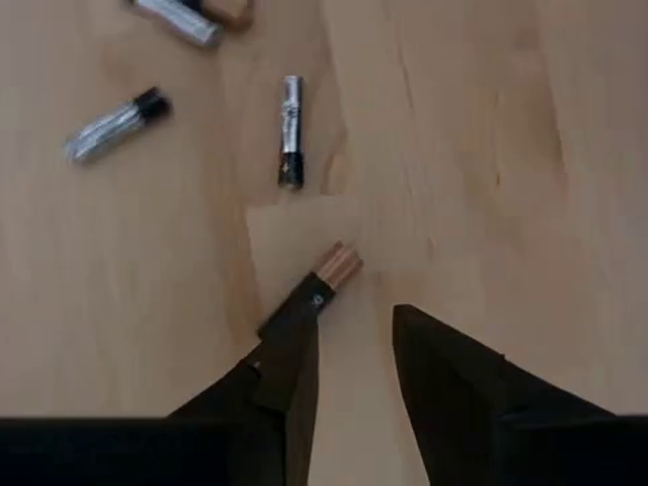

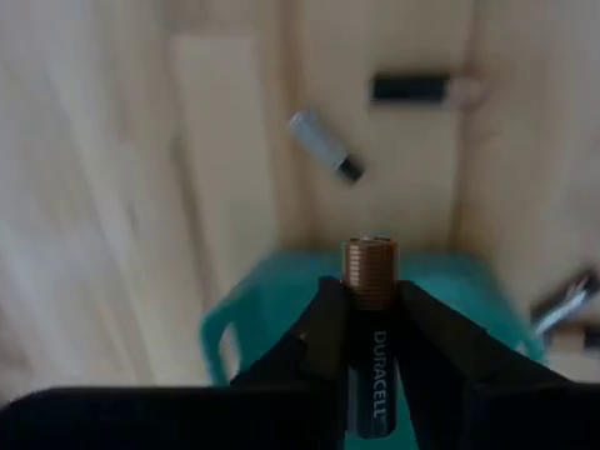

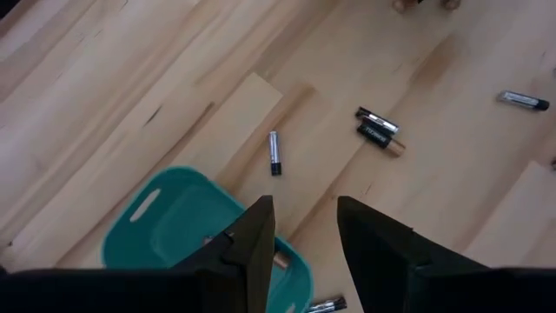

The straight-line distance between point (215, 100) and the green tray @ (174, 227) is 13.2 centimetres.
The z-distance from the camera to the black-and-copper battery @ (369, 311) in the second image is 8.7 centimetres.
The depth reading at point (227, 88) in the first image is 17.5 centimetres.
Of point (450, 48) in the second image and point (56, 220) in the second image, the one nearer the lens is point (450, 48) in the second image.
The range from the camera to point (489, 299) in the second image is 17.3 centimetres.
